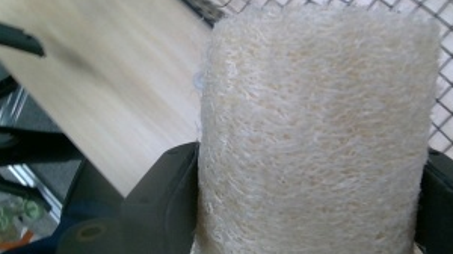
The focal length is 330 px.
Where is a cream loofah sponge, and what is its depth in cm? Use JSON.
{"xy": [317, 161], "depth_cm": 6.7}
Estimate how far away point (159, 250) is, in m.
0.07
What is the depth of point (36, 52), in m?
0.27
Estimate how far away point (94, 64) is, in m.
0.32
